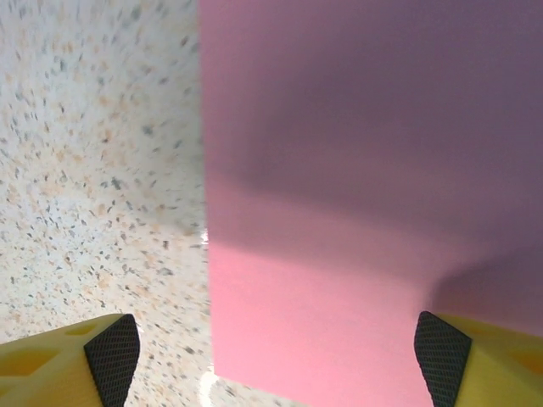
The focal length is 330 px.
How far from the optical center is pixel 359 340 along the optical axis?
0.109 metres

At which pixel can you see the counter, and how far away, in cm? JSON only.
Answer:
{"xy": [85, 127], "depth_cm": 12.1}

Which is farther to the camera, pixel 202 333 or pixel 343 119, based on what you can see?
pixel 202 333

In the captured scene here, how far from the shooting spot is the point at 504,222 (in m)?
0.084

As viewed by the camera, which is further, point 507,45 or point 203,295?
point 203,295

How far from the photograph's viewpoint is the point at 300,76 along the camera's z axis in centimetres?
9.1

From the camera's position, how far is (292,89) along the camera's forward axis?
92mm

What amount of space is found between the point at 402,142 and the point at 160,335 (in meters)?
0.122

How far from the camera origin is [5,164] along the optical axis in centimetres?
14.2

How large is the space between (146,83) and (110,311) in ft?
0.333

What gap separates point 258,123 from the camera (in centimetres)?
9.9

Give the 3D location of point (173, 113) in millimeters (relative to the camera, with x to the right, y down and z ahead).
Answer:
(-32, -30, 107)

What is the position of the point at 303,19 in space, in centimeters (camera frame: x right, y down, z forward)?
(0.8, -4.9, 8.6)

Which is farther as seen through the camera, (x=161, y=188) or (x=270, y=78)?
(x=161, y=188)

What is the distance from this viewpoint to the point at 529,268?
0.281 feet

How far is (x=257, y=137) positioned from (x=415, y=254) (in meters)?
0.057

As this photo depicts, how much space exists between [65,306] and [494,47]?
19.2 cm

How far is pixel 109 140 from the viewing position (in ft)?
0.392
